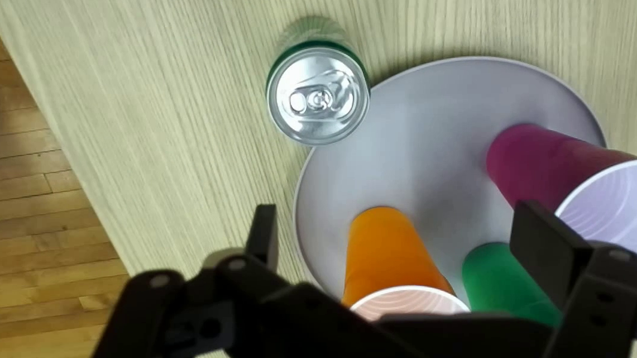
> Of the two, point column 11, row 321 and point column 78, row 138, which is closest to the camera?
point column 78, row 138
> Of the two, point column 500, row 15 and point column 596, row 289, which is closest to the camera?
point column 596, row 289
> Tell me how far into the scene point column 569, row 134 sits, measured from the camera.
approx. 35.1 centimetres
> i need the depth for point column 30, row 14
approx. 31.4 centimetres
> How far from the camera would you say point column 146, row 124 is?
approx. 35.2 centimetres
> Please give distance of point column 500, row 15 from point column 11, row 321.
approx. 170.5 centimetres
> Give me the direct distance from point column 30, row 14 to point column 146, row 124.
approx. 10.9 centimetres
